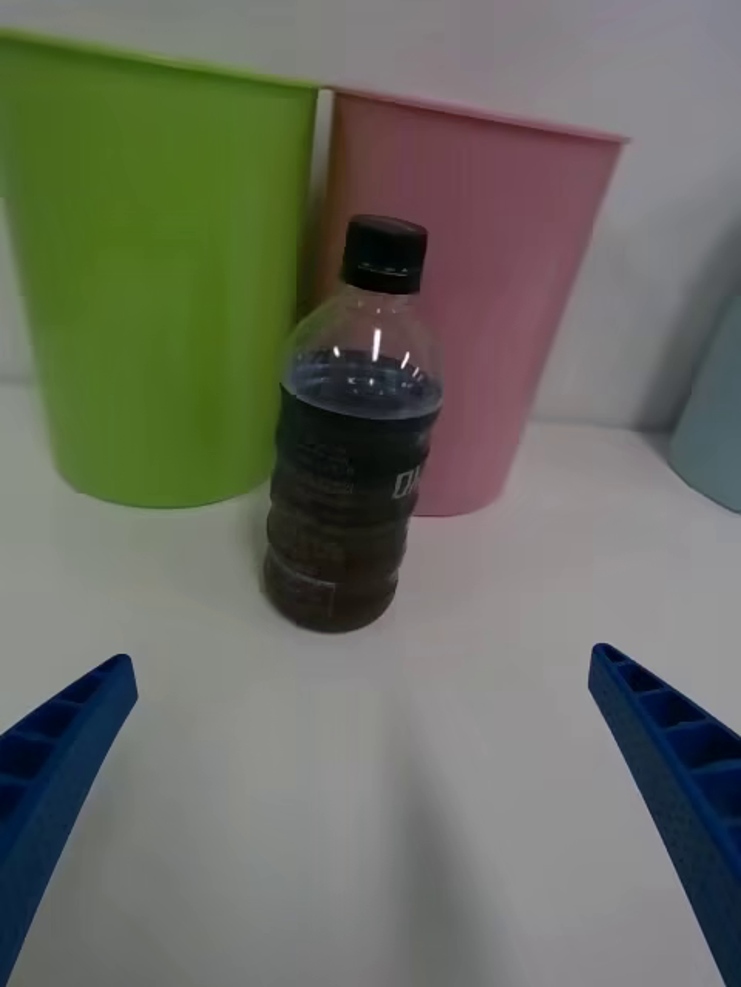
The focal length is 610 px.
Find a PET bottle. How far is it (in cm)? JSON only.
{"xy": [349, 449], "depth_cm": 24.0}
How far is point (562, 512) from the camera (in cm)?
42.7
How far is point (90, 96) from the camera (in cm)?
23.9
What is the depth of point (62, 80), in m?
0.236
